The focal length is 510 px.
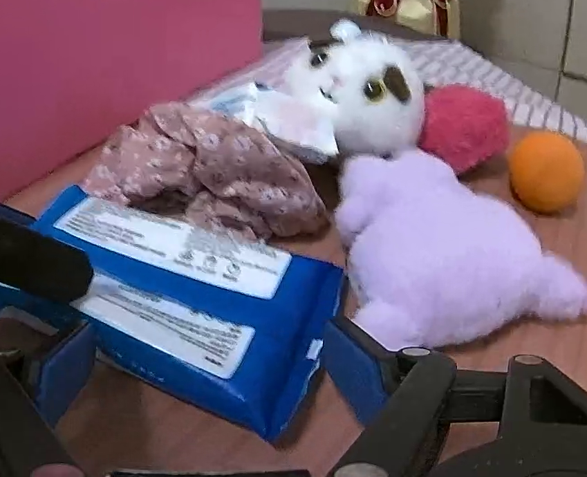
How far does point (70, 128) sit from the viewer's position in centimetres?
26.4

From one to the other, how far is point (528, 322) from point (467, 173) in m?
0.108

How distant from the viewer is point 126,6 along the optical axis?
0.867ft

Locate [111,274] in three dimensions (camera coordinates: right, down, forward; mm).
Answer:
(-63, 13, 171)

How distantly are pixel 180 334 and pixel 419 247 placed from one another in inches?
3.29

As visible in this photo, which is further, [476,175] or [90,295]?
[476,175]

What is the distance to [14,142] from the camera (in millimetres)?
235

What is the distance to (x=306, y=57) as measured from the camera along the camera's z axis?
0.239 meters

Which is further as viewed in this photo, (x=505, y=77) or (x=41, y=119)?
(x=505, y=77)

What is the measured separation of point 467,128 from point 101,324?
0.194m

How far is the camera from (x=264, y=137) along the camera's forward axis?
191 millimetres

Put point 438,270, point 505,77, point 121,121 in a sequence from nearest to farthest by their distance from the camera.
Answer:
point 438,270
point 121,121
point 505,77

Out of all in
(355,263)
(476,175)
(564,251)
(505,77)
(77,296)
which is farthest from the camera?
(505,77)

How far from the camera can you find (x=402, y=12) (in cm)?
75.4

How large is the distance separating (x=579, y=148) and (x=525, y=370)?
0.284 metres

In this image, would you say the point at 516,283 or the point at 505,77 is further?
the point at 505,77

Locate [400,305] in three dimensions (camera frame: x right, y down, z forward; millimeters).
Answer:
(35, 22, 164)

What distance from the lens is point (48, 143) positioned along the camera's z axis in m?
0.254

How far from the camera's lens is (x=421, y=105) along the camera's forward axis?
0.231 m

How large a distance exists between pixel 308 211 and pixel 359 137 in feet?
0.148

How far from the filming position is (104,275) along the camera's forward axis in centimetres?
17.1

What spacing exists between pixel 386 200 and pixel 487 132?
0.289 feet

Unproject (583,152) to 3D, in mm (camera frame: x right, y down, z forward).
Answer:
(200, -54, 308)
